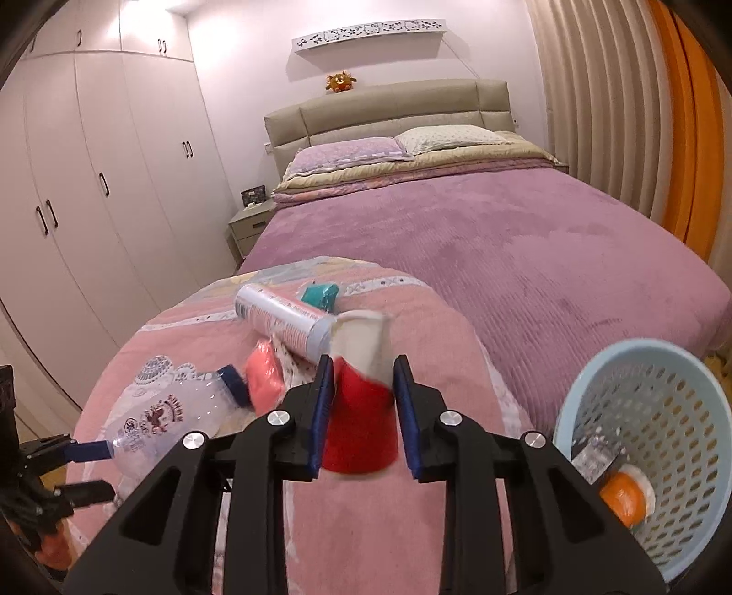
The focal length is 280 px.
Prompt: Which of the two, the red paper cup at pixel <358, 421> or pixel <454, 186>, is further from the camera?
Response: Comparing how far the red paper cup at pixel <358, 421> and pixel <454, 186> are from the camera, the farther is pixel <454, 186>.

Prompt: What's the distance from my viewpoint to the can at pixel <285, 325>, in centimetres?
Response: The can at pixel <285, 325> has a depth from the camera of 23.7 cm.

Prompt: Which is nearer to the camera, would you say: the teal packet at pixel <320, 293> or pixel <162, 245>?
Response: Looking at the teal packet at pixel <320, 293> and pixel <162, 245>, what sits nearer the lens is the teal packet at pixel <320, 293>.

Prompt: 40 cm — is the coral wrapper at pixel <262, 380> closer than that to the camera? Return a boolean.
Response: true

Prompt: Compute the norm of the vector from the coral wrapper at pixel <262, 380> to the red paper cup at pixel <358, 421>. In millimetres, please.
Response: distance from the coral wrapper at pixel <262, 380> to the red paper cup at pixel <358, 421> is roughly 143 mm

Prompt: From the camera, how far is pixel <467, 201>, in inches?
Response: Pixel <467, 201> lies at roughly 40.2 in from the camera.

